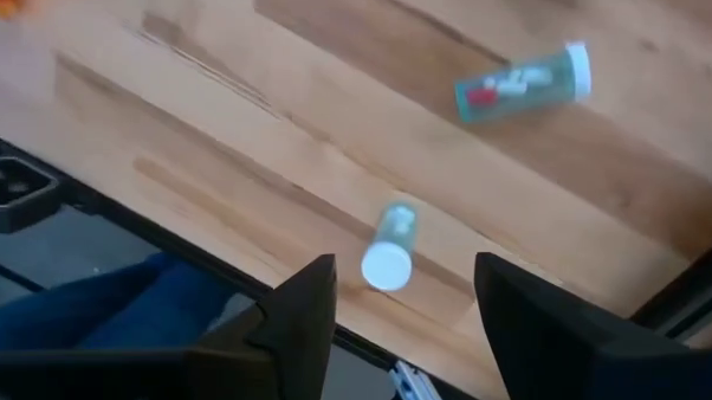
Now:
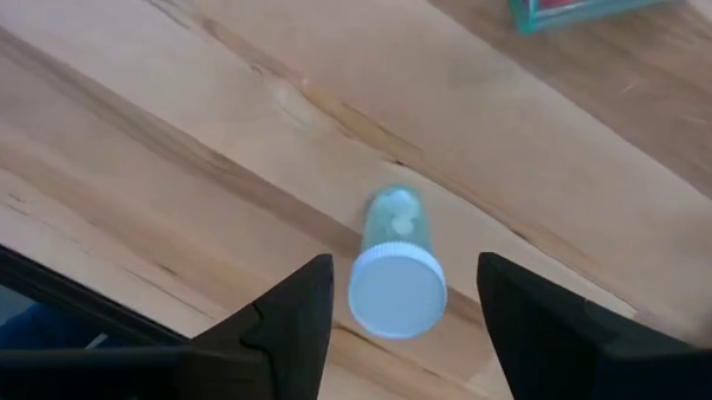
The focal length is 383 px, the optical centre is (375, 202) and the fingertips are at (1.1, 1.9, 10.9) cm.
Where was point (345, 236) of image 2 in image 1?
[370, 232]
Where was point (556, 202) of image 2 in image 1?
[502, 213]
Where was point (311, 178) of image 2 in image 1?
[349, 198]
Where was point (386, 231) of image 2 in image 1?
[391, 231]
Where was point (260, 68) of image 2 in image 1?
[319, 139]
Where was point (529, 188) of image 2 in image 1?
[484, 205]
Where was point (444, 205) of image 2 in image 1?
[431, 214]
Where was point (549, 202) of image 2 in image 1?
[498, 213]
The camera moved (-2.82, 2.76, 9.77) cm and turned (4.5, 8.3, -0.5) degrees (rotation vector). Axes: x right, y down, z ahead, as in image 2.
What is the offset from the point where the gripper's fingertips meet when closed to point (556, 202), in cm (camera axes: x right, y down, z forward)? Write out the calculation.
Same point in image 1: (502, 213)
Lens distortion: small
With the camera's turn undone = (502, 213) rotated by (-4.5, -8.3, 0.5) degrees = (443, 243)
Shift in x = 443 − 556 = -113 px
Pixels from centre = 443 − 375 = 68 px
Depth = (focal length × move right − pixels from centre × move ahead) ÷ shift = (383 × (-2.82) − 68 × 9.77) ÷ (-113) = (-1080.06 − 664.36) ÷ (-113) = -1744.42 ÷ (-113) = 15.4 cm
Right of the camera = (x − centre x) × depth ÷ focal length = (556 − 375) × 15.4 ÷ 383 = 7.3 cm
Down from the camera = (y − centre y) × depth ÷ focal length = (202 − 202) × 15.4 ÷ 383 = 0.0 cm
From the fingertips = (right, down, depth) − fingertips = (7.3, 0.0, 15.4) − (1.1, 1.9, 10.9) = (6.2, -1.9, 4.5) cm
If I closed now, would that point be between the fingertips? no
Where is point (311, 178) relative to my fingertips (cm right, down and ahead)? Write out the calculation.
Same point in image 1: (349, 198)
Lens distortion: small
With the camera's turn undone = (349, 198) rotated by (-4.5, -8.3, 0.5) degrees = (292, 228)
Shift in y = 228 − 178 = 50 px
Pixels from centre = 228 − 202 = 26 px
Depth = (focal length × move down − pixels from centre × move ahead) ÷ shift = (383 × 2.76 − 26 × 9.77) ÷ 50 = (1057.08 − 254.02) ÷ 50 = 803.06 ÷ 50 = 16.1 cm
Right of the camera = (x − centre x) × depth ÷ focal length = (311 − 375) × 16.1 ÷ 383 = -2.7 cm
Down from the camera = (y − centre y) × depth ÷ focal length = (178 − 202) × 16.1 ÷ 383 = -1.0 cm
From the fingertips = (right, down, depth) − fingertips = (-2.7, -1.0, 16.1) − (1.1, 1.9, 10.9) = (-3.8, -2.9, 5.2) cm
If I closed now, would that point be between the fingertips? no
